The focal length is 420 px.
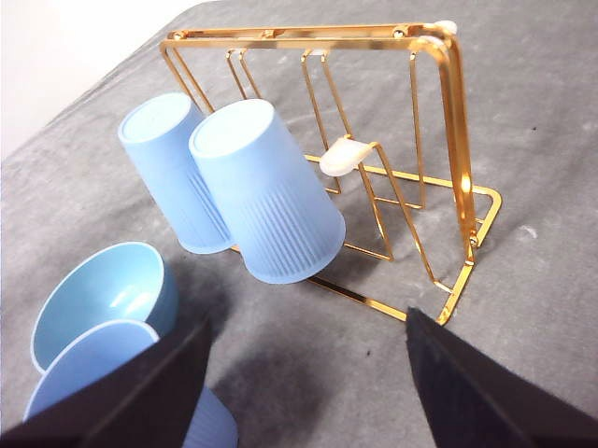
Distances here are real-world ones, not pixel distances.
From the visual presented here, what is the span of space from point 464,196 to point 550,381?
0.376ft

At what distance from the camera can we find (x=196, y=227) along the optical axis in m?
0.327

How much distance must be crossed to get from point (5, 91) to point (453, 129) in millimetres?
850

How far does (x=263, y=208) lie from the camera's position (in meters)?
0.258

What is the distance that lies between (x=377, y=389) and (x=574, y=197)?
198 mm

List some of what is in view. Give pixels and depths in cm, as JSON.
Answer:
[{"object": "bowl", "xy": [101, 297], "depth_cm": 37.6}, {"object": "rack", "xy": [457, 140], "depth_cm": 22.6}]

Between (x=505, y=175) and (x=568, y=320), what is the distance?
5.06 inches

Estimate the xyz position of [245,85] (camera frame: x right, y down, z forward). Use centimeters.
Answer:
(-8.8, -19.8, 60.8)

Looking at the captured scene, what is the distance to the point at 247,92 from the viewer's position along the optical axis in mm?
593

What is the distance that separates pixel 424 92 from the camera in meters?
0.447

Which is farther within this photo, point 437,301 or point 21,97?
point 21,97

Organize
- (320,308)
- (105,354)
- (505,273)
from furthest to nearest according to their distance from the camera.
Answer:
(320,308) > (505,273) > (105,354)

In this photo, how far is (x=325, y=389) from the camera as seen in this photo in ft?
0.926

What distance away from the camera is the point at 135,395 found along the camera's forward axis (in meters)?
0.079

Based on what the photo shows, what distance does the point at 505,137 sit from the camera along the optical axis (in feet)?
1.199

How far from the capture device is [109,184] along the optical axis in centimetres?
56.6

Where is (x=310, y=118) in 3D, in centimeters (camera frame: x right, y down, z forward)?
(0.5, -12.4, 49.6)

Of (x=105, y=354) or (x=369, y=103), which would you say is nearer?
(x=105, y=354)
